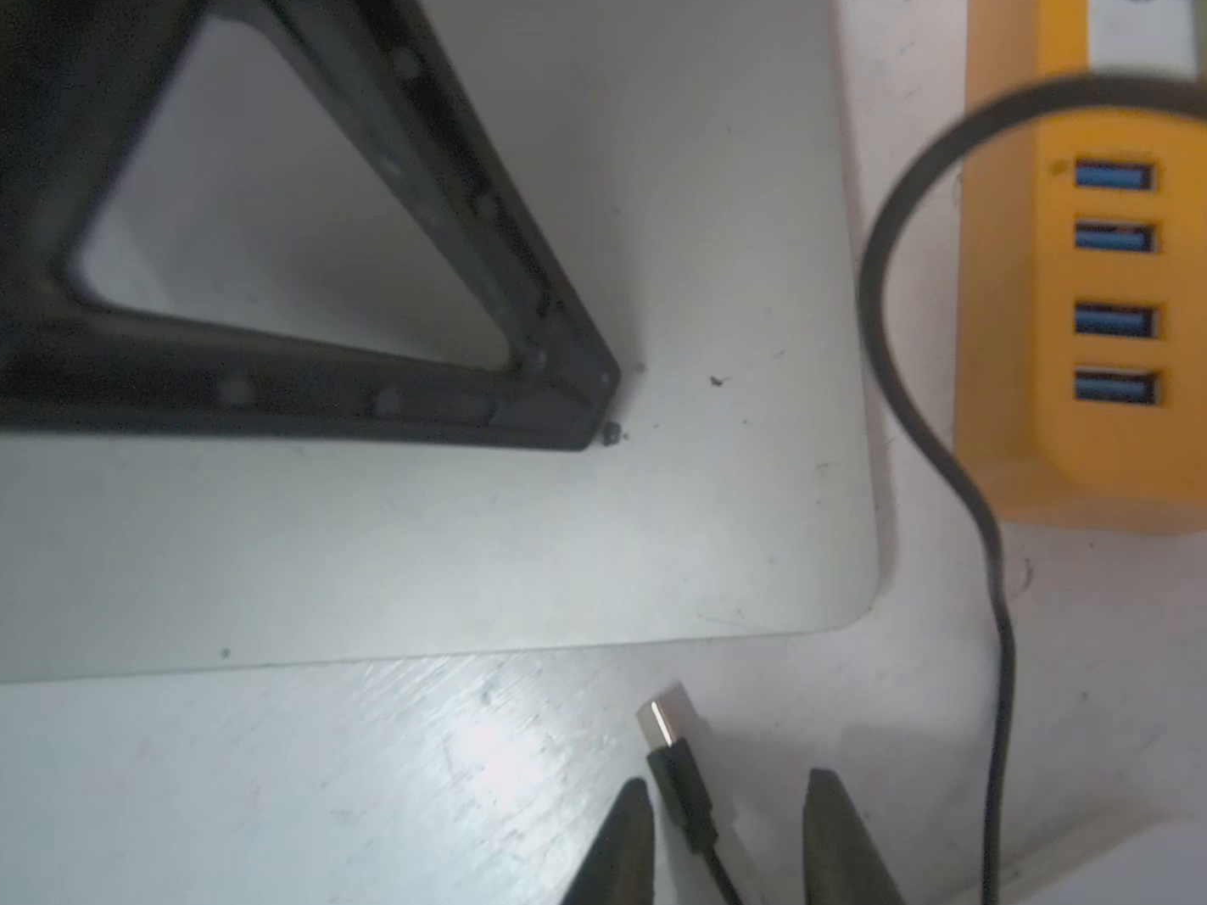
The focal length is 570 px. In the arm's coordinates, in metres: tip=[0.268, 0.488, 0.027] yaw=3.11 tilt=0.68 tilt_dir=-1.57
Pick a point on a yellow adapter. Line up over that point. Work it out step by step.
Yellow adapter: at (1169, 312)
Where the gripper would land: (673, 794)
Gap right in the picture ≈ 0.073 m
Gap up in the picture ≈ 0.070 m
Picture right, in the arm's axes = (cos(yaw), sin(yaw)) = (cos(3.11), sin(3.11)) = (-1.000, 0.032)
Picture up, in the arm's axes = (-sin(yaw), cos(yaw)) = (-0.032, -1.000)
Move = gap right × picture right + gap up × picture up = 0.073 × (-1.000, 0.032) + 0.070 × (-0.032, -1.000) = (-0.075, -0.068) m
Target = tip + move = (0.268, 0.488) + (-0.075, -0.068) = (0.193, 0.420) m
Length of the move = √((-0.075)² + (-0.068)²) = 0.101 m
Lined up before moving (within 0.02 m)? 0.101 ≥ 0.02, so no
